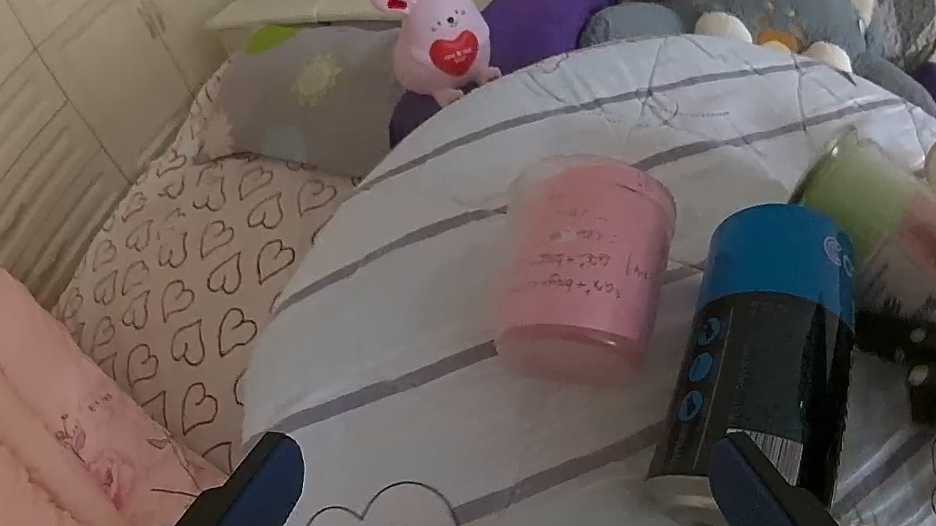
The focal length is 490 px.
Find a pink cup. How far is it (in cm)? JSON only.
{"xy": [591, 222], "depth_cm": 16.3}
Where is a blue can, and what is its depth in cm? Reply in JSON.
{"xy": [767, 359], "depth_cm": 13.0}
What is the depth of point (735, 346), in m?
0.139
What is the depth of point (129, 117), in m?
1.210
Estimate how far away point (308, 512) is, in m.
0.171
